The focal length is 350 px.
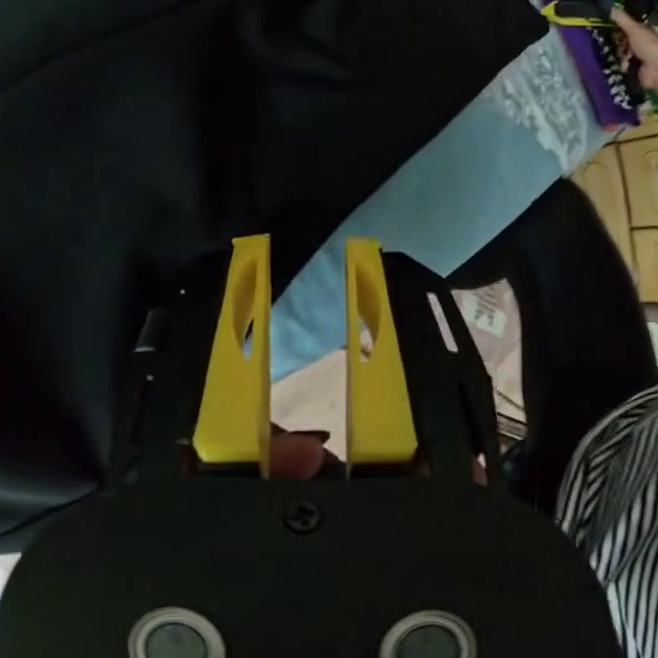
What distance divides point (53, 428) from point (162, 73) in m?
0.216

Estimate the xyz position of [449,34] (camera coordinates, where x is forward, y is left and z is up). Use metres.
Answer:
(0.303, -0.156, 0.342)

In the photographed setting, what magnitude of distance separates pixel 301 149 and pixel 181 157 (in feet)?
0.304

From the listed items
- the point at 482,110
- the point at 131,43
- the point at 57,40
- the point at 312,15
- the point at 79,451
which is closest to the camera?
the point at 57,40

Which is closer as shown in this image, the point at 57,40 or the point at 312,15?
the point at 57,40

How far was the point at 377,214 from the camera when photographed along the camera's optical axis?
10.77 inches

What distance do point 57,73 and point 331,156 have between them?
0.198 meters

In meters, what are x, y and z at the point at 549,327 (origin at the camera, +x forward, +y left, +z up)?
(0.526, -0.370, -0.014)

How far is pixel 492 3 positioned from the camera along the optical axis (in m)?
0.361

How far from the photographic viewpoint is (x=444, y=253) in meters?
0.324

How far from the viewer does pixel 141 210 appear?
0.167 meters

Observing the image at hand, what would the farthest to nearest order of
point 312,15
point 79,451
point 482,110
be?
point 482,110 > point 312,15 > point 79,451

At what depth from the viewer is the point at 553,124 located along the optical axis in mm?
457

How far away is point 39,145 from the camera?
0.122m

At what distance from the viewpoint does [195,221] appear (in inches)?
7.60

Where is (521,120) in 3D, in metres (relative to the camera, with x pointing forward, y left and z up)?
(0.396, -0.286, 0.281)

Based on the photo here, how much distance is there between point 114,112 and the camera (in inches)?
5.53

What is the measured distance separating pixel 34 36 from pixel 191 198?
0.137 meters

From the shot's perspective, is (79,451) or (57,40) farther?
(79,451)

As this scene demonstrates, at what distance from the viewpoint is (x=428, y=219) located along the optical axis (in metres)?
0.307

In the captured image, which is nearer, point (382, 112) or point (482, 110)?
point (382, 112)

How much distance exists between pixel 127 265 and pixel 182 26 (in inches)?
6.05

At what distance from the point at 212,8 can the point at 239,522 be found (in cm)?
26.9
